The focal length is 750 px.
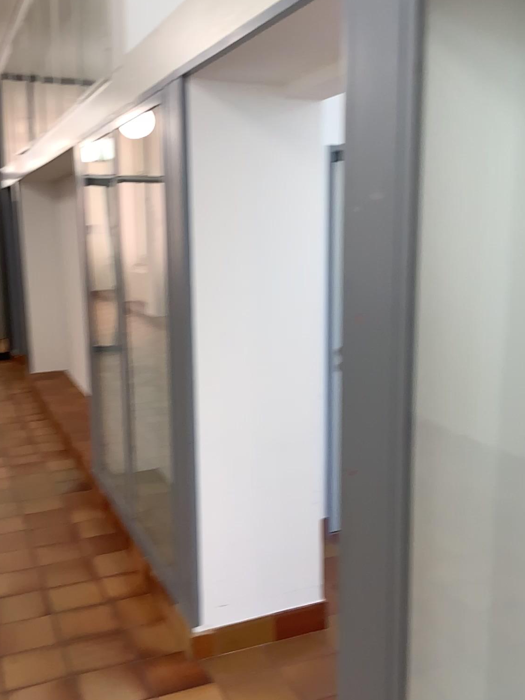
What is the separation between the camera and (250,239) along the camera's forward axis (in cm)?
276

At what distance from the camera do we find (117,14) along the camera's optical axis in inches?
135

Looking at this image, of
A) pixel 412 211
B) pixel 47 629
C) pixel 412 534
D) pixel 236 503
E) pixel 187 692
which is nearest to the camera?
pixel 412 211

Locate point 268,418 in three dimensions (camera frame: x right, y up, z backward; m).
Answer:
(0.02, -0.27, -2.89)

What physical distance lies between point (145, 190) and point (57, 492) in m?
1.97

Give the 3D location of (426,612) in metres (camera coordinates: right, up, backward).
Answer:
(0.39, -0.62, -1.77)

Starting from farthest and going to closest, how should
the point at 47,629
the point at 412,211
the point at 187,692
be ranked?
the point at 47,629
the point at 187,692
the point at 412,211

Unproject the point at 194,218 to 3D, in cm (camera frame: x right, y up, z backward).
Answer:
(-24, 47, -267)

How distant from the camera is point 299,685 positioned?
8.90ft

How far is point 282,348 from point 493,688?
1.41 meters

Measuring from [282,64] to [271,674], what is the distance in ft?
7.08

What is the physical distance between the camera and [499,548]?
5.90 feet

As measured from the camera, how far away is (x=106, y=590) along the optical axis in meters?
3.43

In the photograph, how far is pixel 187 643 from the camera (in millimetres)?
2965

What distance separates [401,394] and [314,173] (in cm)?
147

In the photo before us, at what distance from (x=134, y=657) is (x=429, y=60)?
238cm

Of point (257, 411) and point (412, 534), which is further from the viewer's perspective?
point (257, 411)

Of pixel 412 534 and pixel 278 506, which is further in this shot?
pixel 278 506

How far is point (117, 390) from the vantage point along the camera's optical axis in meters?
4.33

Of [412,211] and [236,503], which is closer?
[412,211]

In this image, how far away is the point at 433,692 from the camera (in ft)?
6.00

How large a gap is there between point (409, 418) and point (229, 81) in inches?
59.8

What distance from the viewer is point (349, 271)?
5.10 ft
